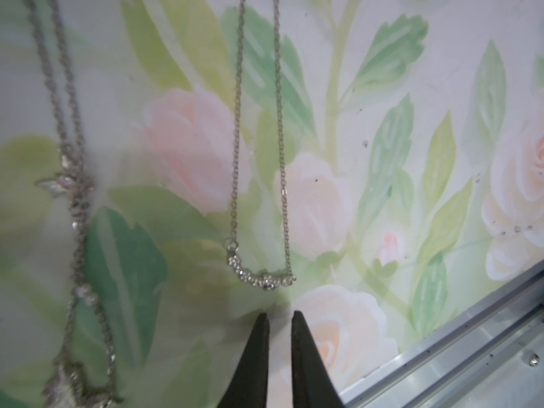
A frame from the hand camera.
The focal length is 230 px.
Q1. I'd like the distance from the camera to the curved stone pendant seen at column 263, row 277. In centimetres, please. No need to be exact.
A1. ~10 cm.

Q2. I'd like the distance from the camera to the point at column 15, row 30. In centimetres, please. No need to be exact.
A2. ~6 cm.

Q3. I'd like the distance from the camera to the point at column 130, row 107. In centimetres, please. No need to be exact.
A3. ~7 cm.

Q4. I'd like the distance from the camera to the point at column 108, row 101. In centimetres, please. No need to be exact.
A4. ~7 cm.

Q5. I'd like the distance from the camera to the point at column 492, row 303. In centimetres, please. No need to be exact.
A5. ~16 cm.

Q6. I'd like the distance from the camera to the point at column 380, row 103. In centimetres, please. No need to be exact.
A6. ~10 cm.

